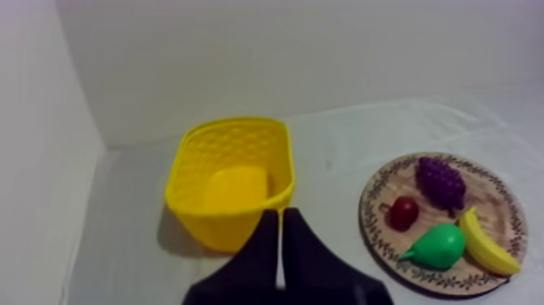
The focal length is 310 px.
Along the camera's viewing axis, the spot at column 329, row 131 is 709 millimeters out.
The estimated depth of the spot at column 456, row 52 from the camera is 740 millimeters.
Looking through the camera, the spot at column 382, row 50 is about 712 millimeters away.
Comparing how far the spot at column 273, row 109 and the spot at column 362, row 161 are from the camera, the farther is the spot at column 273, row 109.
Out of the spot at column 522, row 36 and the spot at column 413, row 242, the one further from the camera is the spot at column 522, row 36.
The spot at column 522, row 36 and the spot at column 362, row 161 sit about 767 millimeters from each other.
